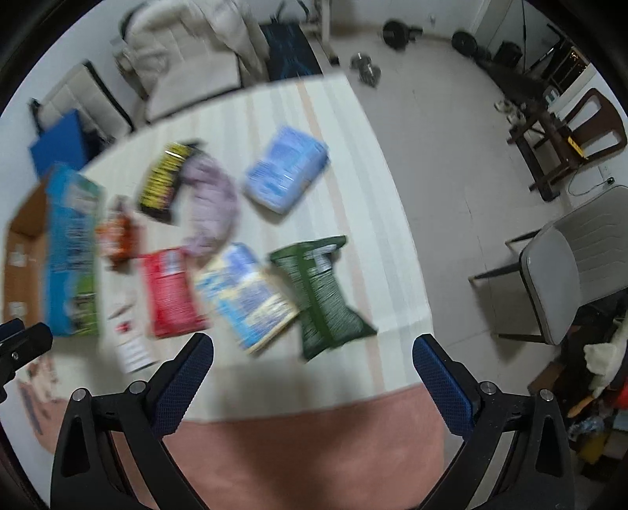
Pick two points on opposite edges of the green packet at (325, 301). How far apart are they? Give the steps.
Physical span ≈ 11.1 cm
Edges: (304, 241), (342, 345)
Apparent span = √((342 − 304)² + (345 − 241)²) = 111 px
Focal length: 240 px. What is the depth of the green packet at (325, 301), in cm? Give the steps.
Depth = focal length × physical span / apparent span = 240 × 11.1 / 111 = 24.0 cm
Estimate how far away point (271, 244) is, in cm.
26.7
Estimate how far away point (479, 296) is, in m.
0.960
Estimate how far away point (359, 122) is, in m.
0.290
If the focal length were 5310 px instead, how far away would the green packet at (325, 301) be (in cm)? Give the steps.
Depth = focal length × physical span / apparent span = 5310 × 11.1 / 111 = 531.0 cm
